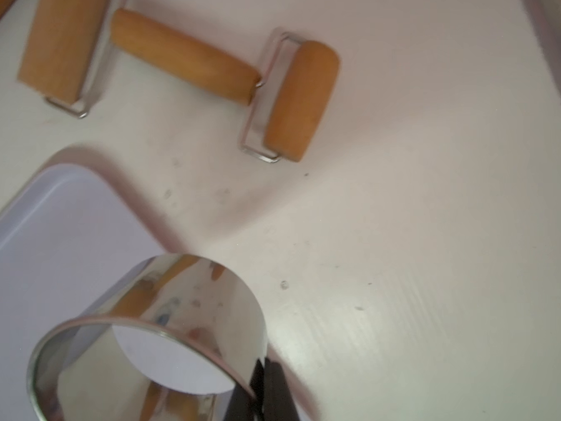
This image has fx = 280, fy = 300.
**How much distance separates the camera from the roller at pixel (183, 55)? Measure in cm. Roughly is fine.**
17

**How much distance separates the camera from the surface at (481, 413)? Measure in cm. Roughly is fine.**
20

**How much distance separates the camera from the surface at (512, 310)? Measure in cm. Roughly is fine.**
20

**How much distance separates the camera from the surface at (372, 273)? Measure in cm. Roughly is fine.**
20

